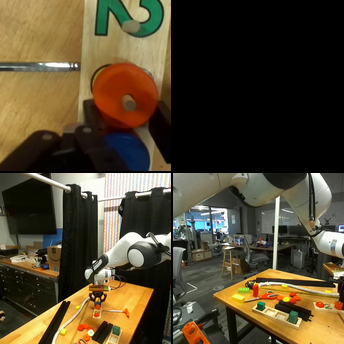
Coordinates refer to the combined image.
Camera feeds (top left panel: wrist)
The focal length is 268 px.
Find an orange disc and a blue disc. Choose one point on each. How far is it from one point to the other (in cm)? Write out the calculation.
Orange disc: at (113, 84), depth: about 15.1 cm
Blue disc: at (132, 153), depth: about 15.3 cm
Gap across the image: about 4.1 cm
Depth gap = 15.3 - 15.1 = 0.2 cm
Distance = sqrt(gap across the image^2 + depth gap^2) = sqrt(4.1^2 + 0.2^2) = 4.1 cm
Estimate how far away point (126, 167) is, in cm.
9.3
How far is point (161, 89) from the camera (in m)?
0.18
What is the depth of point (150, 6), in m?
0.16
